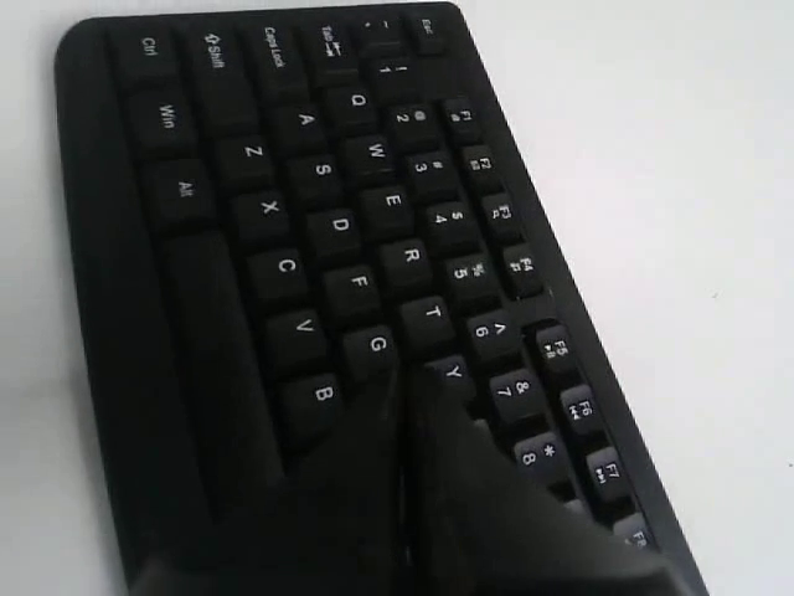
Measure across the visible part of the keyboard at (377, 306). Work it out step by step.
Physical size ≈ 14.9 cm
Opposite edges: (80, 320), (580, 297)
Apparent size = √((580 − 80)² + (320 − 297)²) = 501 px
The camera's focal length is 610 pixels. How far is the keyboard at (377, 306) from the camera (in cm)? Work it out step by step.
Distance from the camera = focal length × physical size ÷ apparent size = 610 × 14.9 ÷ 501 = 18.1 cm
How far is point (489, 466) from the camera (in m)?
0.08
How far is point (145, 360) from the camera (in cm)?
15.7
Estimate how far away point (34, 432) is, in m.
0.16
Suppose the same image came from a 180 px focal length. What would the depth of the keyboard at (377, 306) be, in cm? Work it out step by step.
Distance from the camera = focal length × physical size ÷ apparent size = 180 × 14.9 ÷ 501 = 5.4 cm
